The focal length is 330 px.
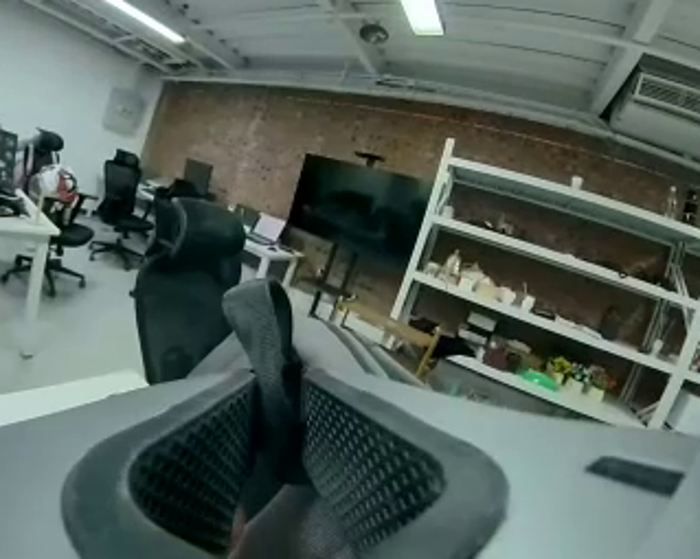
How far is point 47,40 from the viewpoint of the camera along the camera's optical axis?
7.909 ft

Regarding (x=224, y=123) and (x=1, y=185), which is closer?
(x=1, y=185)

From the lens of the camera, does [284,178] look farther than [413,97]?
Yes

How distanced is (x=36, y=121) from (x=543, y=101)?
19.400 feet

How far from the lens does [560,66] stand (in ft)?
7.333

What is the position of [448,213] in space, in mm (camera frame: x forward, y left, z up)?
(2599, -784, 496)

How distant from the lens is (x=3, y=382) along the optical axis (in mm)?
1100

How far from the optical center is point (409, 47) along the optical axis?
8.728 ft

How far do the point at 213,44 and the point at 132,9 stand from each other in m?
1.307

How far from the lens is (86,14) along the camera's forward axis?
8.045 ft

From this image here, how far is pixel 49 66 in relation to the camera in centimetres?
259.9

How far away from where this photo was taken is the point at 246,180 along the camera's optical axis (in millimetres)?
3726

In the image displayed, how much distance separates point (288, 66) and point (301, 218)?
2.065 metres

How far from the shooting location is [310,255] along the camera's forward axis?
3433mm

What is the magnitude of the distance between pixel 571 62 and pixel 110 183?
452.8cm

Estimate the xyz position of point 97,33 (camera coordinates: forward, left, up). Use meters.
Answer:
(2.717, 3.165, 3.105)

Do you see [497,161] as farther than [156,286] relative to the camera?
Yes

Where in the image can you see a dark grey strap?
(268, 340)
